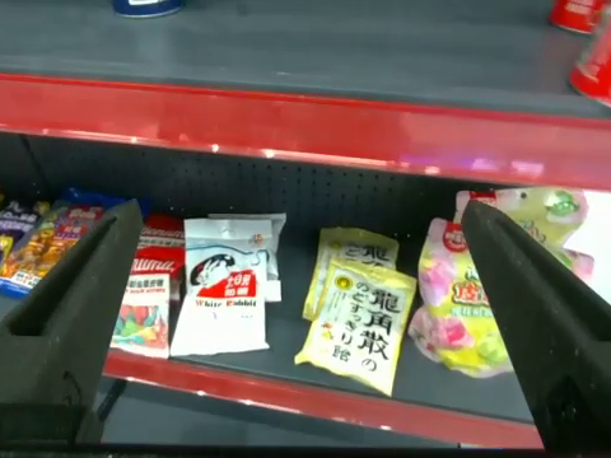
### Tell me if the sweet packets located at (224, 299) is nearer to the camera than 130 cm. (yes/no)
Yes

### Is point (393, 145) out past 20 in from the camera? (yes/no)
No

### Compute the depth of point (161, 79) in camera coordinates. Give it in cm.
25.4 cm

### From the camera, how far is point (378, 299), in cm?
64.0 cm

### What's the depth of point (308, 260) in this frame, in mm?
721 mm

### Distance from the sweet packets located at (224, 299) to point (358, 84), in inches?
16.7 in

